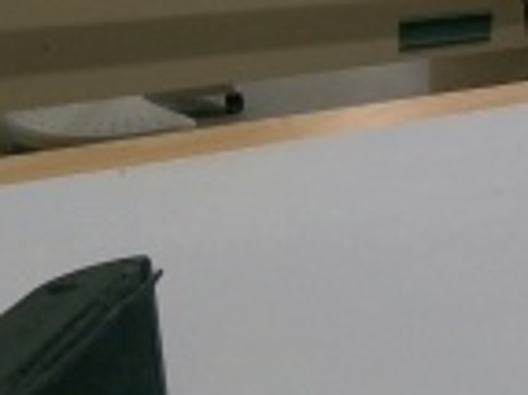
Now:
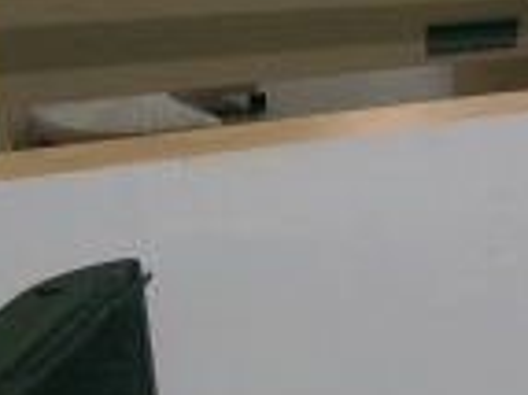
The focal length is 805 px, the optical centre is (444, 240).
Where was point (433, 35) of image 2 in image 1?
[407, 31]
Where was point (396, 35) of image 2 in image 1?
[371, 31]
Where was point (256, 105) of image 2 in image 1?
[233, 105]
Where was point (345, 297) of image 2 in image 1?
[271, 310]
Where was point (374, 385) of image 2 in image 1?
out of view
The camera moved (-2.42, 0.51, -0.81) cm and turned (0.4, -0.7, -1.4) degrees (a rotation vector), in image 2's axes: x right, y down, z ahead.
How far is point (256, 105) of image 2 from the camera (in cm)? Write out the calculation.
In image 1: (233, 105)
Lens distortion: small
With the camera's turn undone = (233, 105) rotated by (-0.4, 0.7, 1.4) degrees = (247, 106)
Parallax in x = 247 − 256 = -9 px, too small to triangulate
Depth ≈ 220.6 cm
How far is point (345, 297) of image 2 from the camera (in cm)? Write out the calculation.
In image 1: (271, 310)
Lens distortion: small
With the camera's turn undone = (271, 310) rotated by (-0.4, 0.7, 1.4) degrees = (279, 311)
Parallax in x = 279 − 345 = -66 px
Pixels from centre = 279 − 444 = -165 px
Depth = (focal length × move right − pixels from centre × move ahead) / parallax = (805 × (-2.42) − (-165) × (-0.81)) / (-66) = (-1948.1 − 133.65) / (-66) = -2081.75 / (-66) = 31.5 cm
